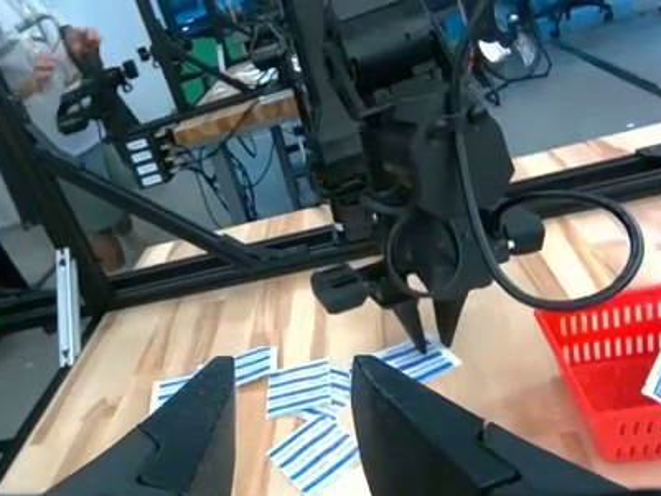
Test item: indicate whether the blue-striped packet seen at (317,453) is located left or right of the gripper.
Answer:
Should be right.
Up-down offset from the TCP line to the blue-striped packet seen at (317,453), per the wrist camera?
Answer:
Move 211 mm down.
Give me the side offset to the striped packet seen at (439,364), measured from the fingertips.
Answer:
Best guess: 149 mm right.
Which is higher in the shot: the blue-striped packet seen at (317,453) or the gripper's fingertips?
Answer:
The gripper's fingertips are higher in the shot.
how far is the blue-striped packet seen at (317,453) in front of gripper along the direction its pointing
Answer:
254 mm or so.
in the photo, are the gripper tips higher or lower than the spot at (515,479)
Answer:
The gripper tips are higher in the photo.
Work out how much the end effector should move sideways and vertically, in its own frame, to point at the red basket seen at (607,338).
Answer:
Go 251 mm right and 114 mm down.
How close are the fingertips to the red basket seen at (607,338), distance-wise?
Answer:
The gap is 379 mm.
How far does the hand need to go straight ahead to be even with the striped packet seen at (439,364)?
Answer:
Looks like 314 mm.
